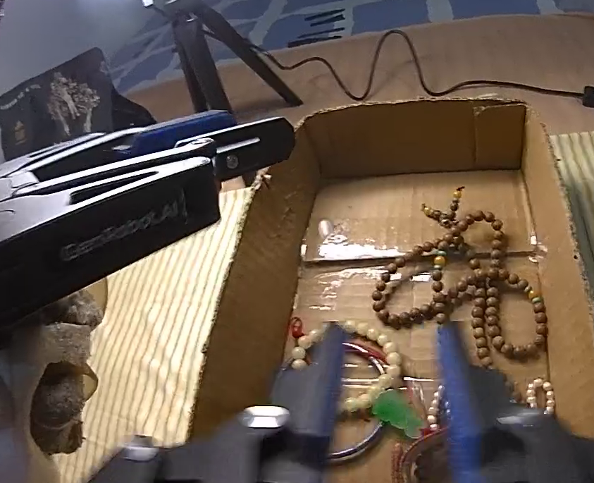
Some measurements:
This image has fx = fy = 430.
What distance separates the green pendant @ (395, 414) from the camera? Use a full sentence.
Answer:
Along the camera's viewing axis, the green pendant @ (395, 414) is 0.203 m out.
What distance separates the point at (350, 100) from the camera? Use a full sentence.
Answer:
Along the camera's viewing axis, the point at (350, 100) is 0.414 m out.
What distance separates the open cardboard box @ (575, 262) from the camera? Use a full sentence.
Answer:
Along the camera's viewing axis, the open cardboard box @ (575, 262) is 0.169 m out.
What distance separates the black tripod @ (205, 51) from the camera? Use a full sentence.
Answer:
Along the camera's viewing axis, the black tripod @ (205, 51) is 0.341 m out.
